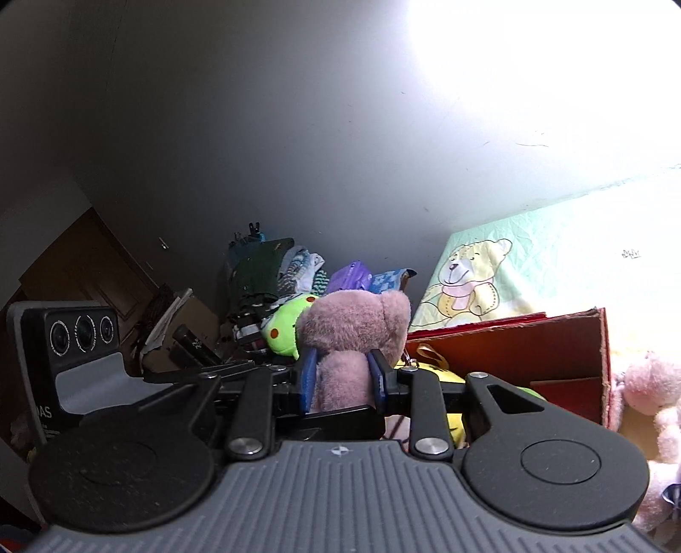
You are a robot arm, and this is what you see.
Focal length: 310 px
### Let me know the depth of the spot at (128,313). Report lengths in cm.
Close to 209.3 cm.

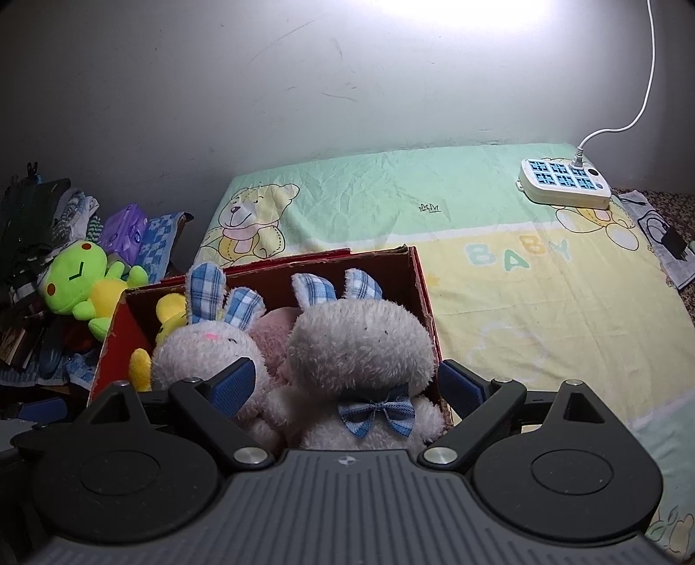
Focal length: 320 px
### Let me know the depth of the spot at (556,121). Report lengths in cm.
Close to 52.3 cm.

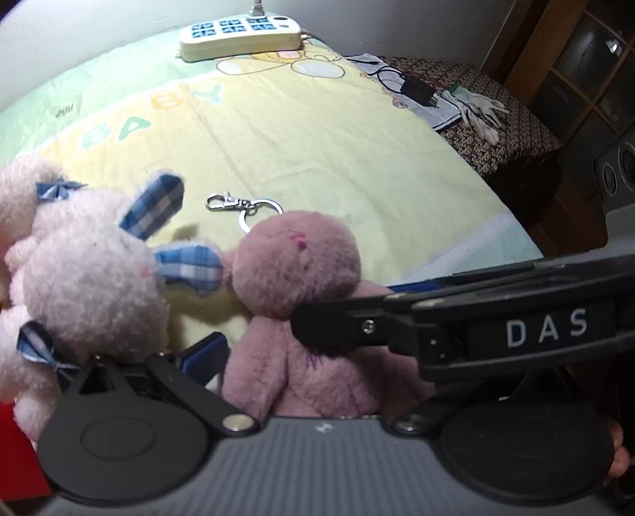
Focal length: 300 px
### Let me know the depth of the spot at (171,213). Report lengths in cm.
Close to 13.8 cm.

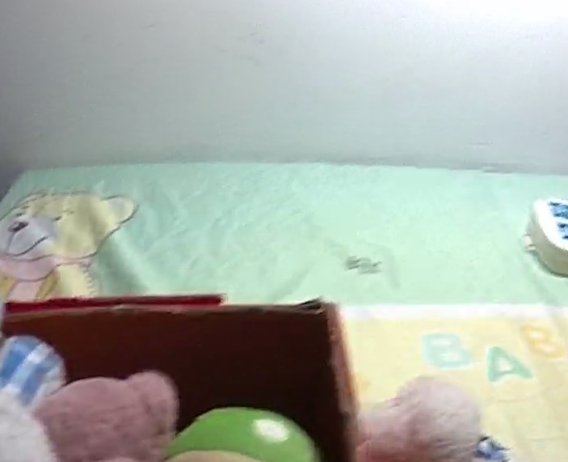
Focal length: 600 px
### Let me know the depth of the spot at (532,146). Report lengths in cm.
Close to 67.9 cm.

